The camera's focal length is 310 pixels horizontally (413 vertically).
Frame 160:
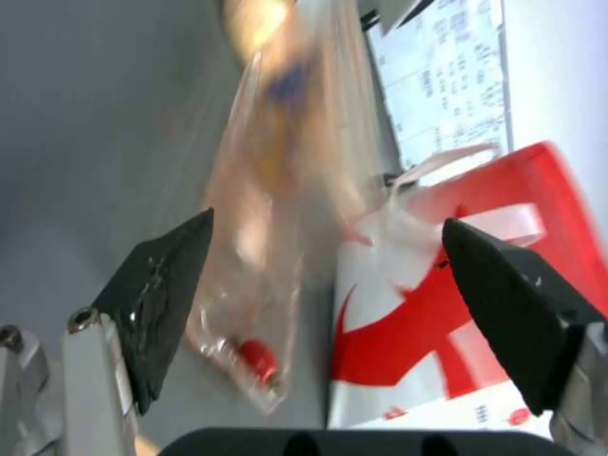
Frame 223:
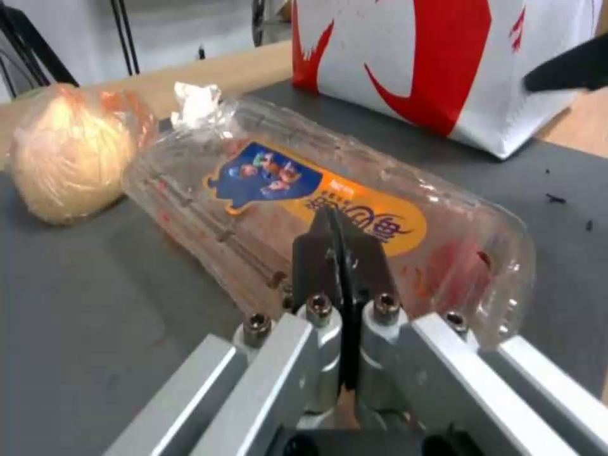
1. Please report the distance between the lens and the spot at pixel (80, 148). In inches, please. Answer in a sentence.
The scene depth at the spot at pixel (80, 148) is 8 in.
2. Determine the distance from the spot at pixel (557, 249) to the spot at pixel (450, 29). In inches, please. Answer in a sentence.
Between the spot at pixel (557, 249) and the spot at pixel (450, 29), the distance is 5 in.
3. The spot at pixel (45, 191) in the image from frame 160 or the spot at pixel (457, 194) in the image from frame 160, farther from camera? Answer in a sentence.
Checking the spot at pixel (45, 191) in the image from frame 160 against the spot at pixel (457, 194) in the image from frame 160, the farther from the camera turns out to be the spot at pixel (457, 194) in the image from frame 160.
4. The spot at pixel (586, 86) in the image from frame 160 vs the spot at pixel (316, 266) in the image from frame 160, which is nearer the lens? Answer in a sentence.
Depth-wise, of the spot at pixel (586, 86) in the image from frame 160 and the spot at pixel (316, 266) in the image from frame 160, the nearer is the spot at pixel (316, 266) in the image from frame 160.
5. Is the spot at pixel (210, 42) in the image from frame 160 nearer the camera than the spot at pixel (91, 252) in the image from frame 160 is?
No.
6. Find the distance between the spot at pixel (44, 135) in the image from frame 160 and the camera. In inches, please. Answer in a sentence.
The spot at pixel (44, 135) in the image from frame 160 lies at roughly 5 in from the camera.
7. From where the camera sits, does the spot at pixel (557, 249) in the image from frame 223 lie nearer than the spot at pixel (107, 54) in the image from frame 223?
Yes.
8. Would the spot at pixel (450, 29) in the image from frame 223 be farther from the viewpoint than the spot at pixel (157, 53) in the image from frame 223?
No.
